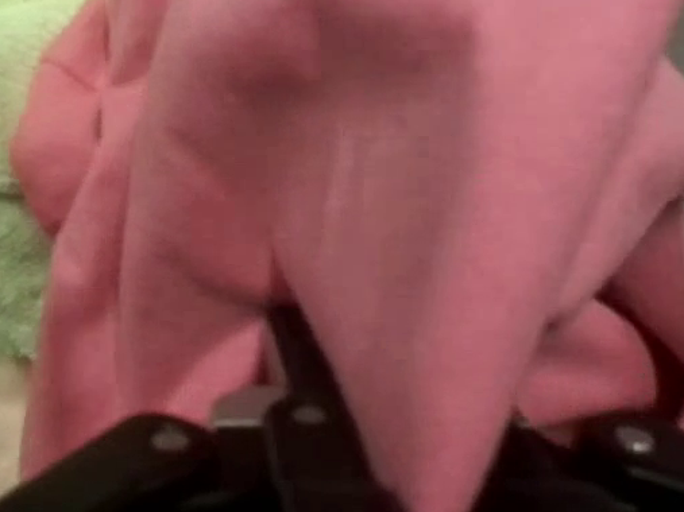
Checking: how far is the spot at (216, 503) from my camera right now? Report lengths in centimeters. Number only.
12.0
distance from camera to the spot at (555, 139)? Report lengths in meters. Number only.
0.116
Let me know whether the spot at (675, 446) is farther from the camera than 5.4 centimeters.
yes
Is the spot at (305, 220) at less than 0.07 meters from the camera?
no
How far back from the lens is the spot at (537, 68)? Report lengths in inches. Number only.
4.6
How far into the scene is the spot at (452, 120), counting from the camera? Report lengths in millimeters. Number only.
119
